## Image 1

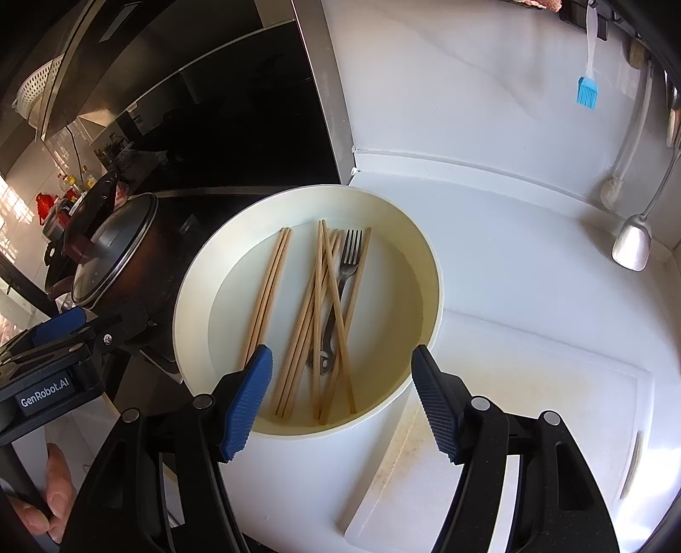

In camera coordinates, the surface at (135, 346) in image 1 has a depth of 11.3 inches.
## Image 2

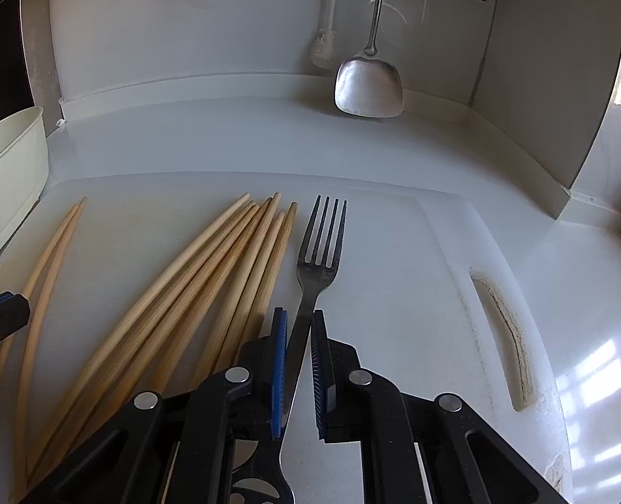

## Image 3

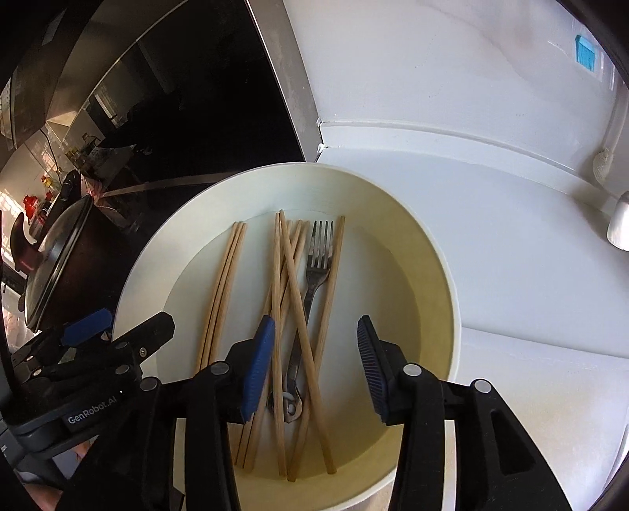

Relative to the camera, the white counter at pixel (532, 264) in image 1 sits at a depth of 11.2 inches.
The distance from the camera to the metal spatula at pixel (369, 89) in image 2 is 12.9 inches.
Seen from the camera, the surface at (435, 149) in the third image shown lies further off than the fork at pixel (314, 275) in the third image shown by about 2.8 inches.
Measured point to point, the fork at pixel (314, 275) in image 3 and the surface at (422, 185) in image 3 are 7.0 inches apart.
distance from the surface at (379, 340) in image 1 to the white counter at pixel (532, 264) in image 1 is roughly 9.4 inches
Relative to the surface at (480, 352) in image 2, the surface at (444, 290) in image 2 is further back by 1.1 inches.
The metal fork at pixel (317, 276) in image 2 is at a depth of 5.8 inches.
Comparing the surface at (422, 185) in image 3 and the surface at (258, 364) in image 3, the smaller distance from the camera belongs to the surface at (258, 364) in image 3.
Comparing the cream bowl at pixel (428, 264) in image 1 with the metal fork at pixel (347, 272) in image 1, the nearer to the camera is the cream bowl.
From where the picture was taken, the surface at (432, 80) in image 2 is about 15.5 inches away.
